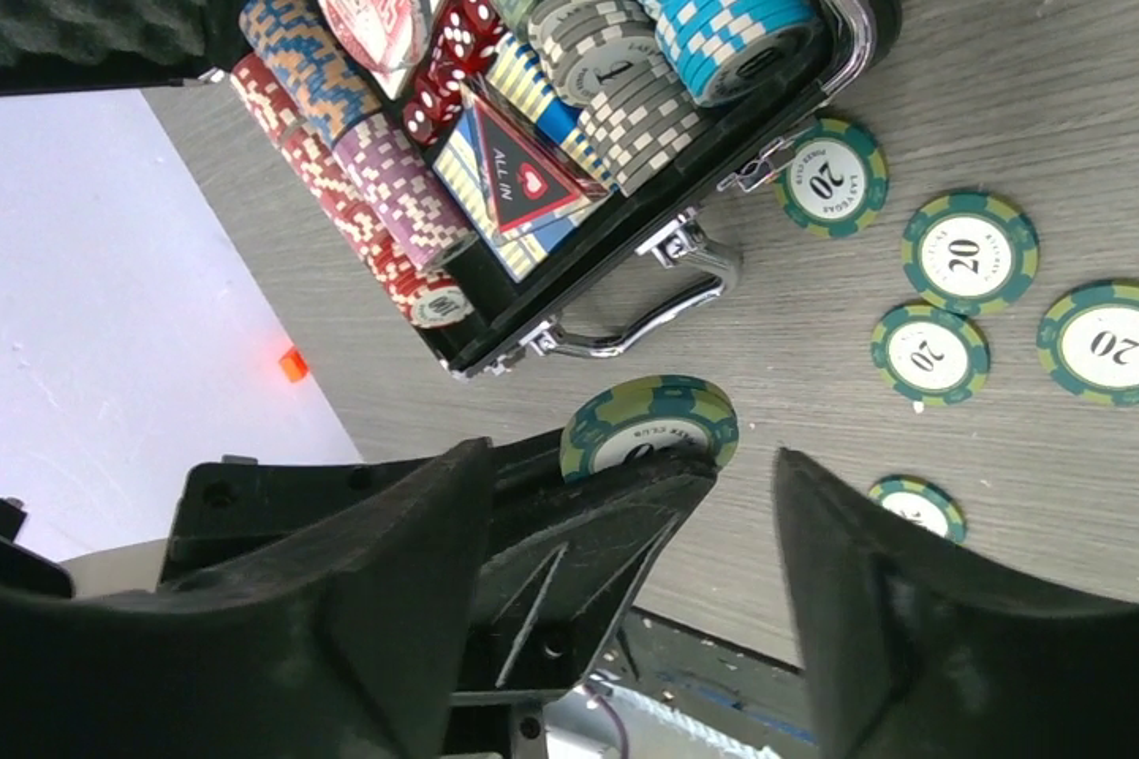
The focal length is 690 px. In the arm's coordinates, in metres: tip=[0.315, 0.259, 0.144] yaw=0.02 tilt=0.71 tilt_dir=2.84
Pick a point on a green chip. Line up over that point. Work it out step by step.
Green chip: pixel (1120, 336)
Where the gripper would land: (629, 459)
Gap right in the image ≈ 0.074 m
Gap up in the image ≈ -0.003 m
Image right, in the arm's axes = (cos(yaw), sin(yaw)) = (cos(0.02), sin(0.02)) = (1.000, 0.020)
Image up, in the arm's axes = (-sin(yaw), cos(yaw)) = (-0.020, 1.000)
Move = gap right · image right + gap up · image up = 0.074 · (1.000, 0.020) + (-0.003) · (-0.020, 1.000) = (0.074, -0.002) m
Goal = tip + move = (0.315, 0.259) + (0.074, -0.002) = (0.389, 0.257) m
Length of the move = √(0.074² + (-0.002)²) = 0.074 m
Lined up already (within 0.02 m)? 0.074 ≥ 0.02, so no
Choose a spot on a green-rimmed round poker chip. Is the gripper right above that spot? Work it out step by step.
Green-rimmed round poker chip: pixel (665, 410)
Where the gripper would land: (629, 459)
Gap right in the image ≈ 0.005 m
Gap up in the image ≈ 0.014 m
Image right, in the arm's axes = (cos(yaw), sin(yaw)) = (cos(0.02), sin(0.02)) = (1.000, 0.020)
Image up, in the arm's axes = (-sin(yaw), cos(yaw)) = (-0.020, 1.000)
Move = gap right · image right + gap up · image up = 0.005 · (1.000, 0.020) + 0.014 · (-0.020, 1.000) = (0.005, 0.014) m
Goal = tip + move = (0.315, 0.259) + (0.005, 0.014) = (0.320, 0.273) m
Length of the move = √(0.005² + 0.014²) = 0.015 m
Lined up (within 0.02 m)? 0.015 < 0.02, so yes
